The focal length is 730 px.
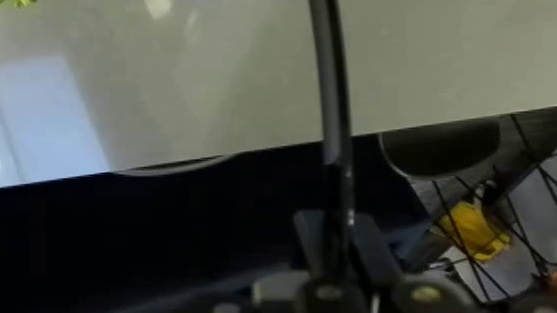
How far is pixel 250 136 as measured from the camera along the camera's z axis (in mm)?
852

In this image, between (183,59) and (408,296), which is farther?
(183,59)

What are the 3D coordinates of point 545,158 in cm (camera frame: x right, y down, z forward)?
(142.9, 1.5, 413.5)

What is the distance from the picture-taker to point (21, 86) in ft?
1.998

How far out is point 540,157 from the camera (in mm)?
4088

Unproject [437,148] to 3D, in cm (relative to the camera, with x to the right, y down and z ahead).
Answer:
(35.5, -1.7, 170.9)

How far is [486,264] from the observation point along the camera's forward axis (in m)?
4.464

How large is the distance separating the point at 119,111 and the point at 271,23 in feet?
0.548

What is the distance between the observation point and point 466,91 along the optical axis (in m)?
1.012

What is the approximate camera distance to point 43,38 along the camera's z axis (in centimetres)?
57.6

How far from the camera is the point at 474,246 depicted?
435.6 centimetres

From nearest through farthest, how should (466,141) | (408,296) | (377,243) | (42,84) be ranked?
1. (408,296)
2. (377,243)
3. (42,84)
4. (466,141)

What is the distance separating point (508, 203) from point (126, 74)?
3879mm

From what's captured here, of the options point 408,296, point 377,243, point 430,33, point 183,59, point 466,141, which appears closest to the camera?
point 408,296

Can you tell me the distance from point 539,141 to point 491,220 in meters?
0.575

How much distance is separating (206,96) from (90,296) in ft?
4.353

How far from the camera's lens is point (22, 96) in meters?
0.618

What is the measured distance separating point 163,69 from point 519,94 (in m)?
0.615

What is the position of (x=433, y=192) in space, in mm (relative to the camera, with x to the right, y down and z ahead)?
(824, 197, 4052)

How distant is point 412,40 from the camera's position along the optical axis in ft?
2.766

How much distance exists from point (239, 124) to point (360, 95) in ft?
0.530

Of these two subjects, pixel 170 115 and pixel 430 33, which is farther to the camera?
pixel 430 33
